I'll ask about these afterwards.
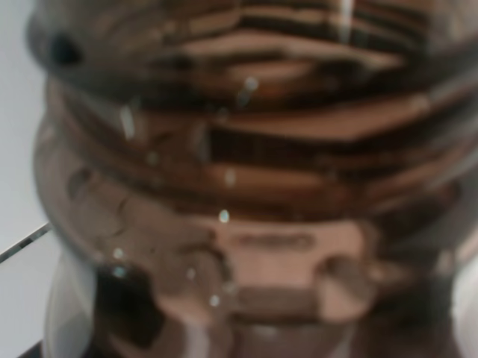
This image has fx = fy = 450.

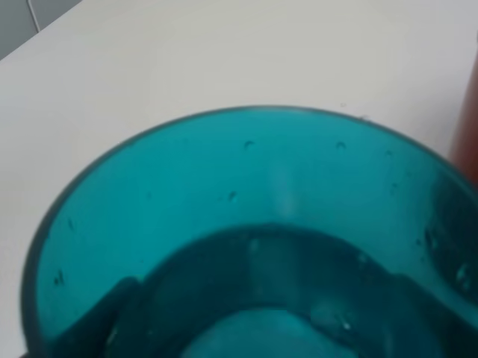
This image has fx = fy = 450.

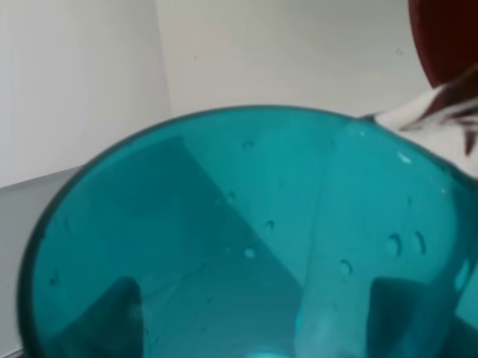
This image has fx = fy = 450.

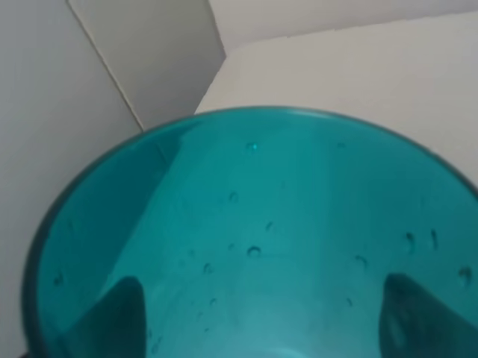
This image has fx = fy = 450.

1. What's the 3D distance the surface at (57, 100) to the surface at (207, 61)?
approximately 26.2cm
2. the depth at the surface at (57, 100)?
approximately 43.7cm
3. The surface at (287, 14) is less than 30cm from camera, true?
no
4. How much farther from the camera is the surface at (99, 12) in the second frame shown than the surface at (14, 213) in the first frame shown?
8.5cm
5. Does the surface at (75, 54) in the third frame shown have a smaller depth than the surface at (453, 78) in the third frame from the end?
no
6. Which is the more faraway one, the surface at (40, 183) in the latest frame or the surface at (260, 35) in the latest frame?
the surface at (260, 35) in the latest frame
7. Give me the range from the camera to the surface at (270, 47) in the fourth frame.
approximately 59.0cm
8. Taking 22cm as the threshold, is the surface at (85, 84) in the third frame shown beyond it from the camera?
yes
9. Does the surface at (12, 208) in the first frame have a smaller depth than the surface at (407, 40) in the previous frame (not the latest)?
no
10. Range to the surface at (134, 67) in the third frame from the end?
approximately 34.2cm
